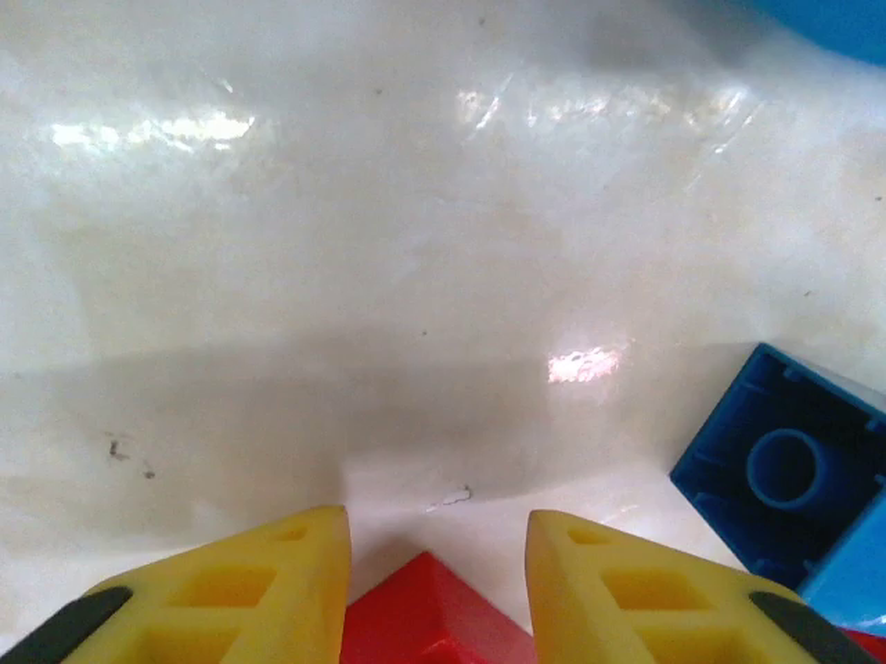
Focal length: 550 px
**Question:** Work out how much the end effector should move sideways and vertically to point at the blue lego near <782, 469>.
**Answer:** 57 millimeters to the right, then 13 millimeters up

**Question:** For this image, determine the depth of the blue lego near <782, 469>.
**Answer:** roughly 90 millimeters

